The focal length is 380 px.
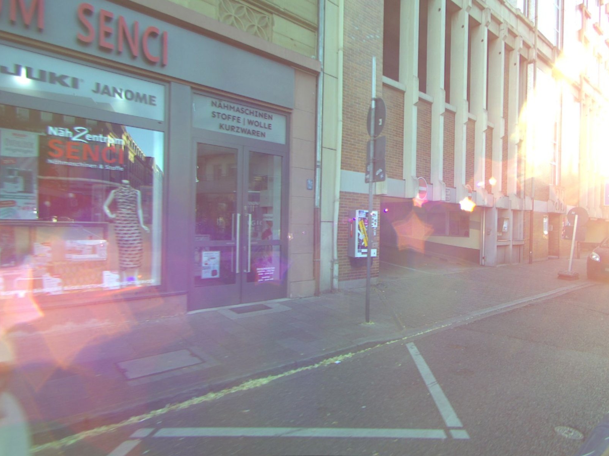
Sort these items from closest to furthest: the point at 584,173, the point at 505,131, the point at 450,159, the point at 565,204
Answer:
the point at 450,159 < the point at 505,131 < the point at 565,204 < the point at 584,173

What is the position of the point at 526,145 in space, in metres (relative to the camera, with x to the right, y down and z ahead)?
(8.88, -3.19, 14.80)

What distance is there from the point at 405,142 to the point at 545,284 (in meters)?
5.35

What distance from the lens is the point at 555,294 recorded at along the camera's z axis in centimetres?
892

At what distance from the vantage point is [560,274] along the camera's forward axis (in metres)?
12.2

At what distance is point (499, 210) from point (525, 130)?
4016mm

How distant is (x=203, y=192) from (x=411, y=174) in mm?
6061

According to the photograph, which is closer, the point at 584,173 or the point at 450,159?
the point at 450,159

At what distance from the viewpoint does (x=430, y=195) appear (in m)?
10.6

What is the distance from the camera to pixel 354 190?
28.0ft

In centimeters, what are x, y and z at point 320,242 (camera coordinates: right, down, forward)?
(34, 28, 781)

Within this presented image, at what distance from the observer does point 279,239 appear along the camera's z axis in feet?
23.8

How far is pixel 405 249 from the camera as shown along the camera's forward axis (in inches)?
596

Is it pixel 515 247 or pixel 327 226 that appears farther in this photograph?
pixel 515 247

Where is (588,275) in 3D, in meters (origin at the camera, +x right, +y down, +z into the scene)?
(9.40, 1.50, 12.21)

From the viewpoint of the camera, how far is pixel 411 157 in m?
9.77

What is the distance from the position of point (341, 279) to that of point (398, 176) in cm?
327

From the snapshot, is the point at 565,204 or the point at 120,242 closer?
the point at 120,242

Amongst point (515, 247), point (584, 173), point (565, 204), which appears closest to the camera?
point (515, 247)

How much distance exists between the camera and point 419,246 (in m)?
15.9

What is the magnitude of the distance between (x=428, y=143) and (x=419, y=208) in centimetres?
559

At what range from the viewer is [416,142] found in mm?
9755

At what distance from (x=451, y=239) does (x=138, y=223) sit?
11796 millimetres
